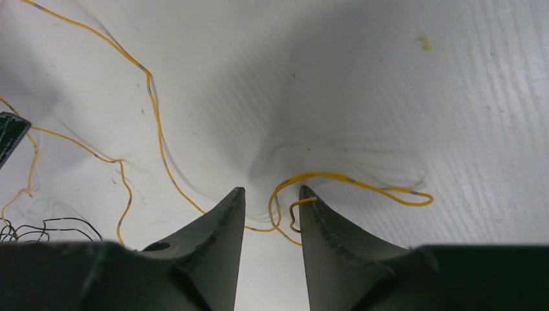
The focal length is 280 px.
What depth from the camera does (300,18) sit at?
0.110 meters

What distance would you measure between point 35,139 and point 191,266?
0.260 metres

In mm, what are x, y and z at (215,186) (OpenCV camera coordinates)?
(-36, 20, 180)

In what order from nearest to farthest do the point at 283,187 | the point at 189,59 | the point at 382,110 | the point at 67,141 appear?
1. the point at 382,110
2. the point at 189,59
3. the point at 283,187
4. the point at 67,141

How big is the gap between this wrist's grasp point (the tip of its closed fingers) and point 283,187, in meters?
0.013

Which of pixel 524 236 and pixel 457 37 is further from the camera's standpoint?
pixel 524 236

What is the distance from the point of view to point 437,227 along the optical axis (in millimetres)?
136

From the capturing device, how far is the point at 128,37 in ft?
0.477

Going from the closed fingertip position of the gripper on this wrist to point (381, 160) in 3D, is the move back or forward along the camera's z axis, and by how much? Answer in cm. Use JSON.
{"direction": "back", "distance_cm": 2.1}

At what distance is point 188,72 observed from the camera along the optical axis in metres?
0.143

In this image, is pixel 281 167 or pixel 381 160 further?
pixel 281 167

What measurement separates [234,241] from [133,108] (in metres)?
0.114

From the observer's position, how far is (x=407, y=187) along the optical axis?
131mm

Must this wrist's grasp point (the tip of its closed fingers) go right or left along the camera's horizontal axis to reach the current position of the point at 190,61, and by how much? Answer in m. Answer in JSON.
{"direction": "left", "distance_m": 0.039}

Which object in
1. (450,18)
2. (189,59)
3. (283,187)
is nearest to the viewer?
(450,18)

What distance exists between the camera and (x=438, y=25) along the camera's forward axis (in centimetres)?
9.5

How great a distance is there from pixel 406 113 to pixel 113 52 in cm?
15.4

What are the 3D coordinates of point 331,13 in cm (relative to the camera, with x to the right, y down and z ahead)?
(2.3, -5.4, 10.5)

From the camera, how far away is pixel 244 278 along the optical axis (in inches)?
8.89

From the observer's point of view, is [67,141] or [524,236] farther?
[67,141]

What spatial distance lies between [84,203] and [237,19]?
240 millimetres

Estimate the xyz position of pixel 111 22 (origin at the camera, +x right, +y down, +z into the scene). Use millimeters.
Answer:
(-83, -69, 144)

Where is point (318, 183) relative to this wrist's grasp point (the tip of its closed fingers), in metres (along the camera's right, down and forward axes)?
(0.026, -0.003, -0.001)

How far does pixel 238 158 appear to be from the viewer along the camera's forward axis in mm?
160

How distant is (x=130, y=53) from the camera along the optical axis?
150 millimetres

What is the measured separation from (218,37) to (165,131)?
7.2 cm

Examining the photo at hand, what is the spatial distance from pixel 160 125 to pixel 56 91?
3.38 inches
